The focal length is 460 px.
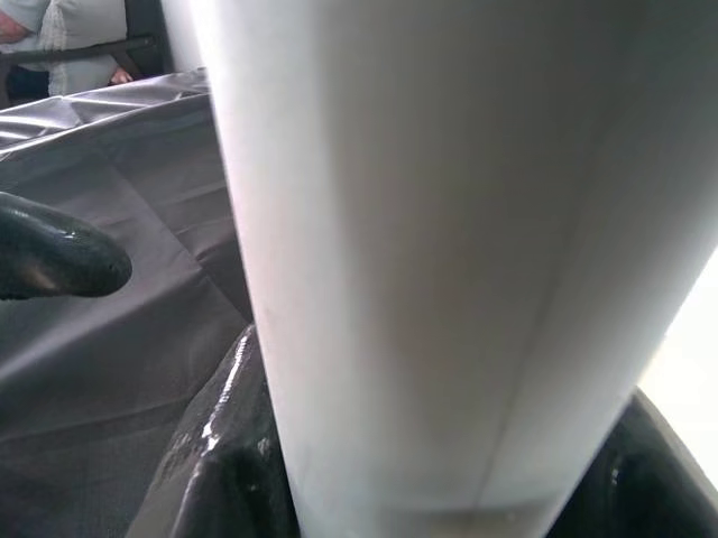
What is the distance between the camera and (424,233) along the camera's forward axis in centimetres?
4.7

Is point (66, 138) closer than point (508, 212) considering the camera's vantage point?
No

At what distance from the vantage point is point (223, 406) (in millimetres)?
62

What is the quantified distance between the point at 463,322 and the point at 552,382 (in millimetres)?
15

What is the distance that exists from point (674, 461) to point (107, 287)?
0.151 m

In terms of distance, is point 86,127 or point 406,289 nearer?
point 406,289

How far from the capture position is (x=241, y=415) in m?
0.060

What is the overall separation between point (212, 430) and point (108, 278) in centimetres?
10.6

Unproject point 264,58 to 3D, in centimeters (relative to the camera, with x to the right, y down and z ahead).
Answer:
(-0.9, -2.0, 4.4)

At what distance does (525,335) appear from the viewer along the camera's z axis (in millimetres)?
52

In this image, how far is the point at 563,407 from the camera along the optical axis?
0.192 feet

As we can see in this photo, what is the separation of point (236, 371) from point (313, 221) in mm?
29

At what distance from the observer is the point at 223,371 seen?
0.068m

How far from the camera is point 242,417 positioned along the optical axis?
0.060 metres

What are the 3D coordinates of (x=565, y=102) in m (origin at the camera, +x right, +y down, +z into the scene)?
(0.018, -0.014, 0.040)

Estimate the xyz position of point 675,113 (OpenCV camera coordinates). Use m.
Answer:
(0.029, -0.014, 0.041)

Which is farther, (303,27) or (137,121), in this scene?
(137,121)

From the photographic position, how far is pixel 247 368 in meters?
0.066

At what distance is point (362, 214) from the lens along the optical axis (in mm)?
47
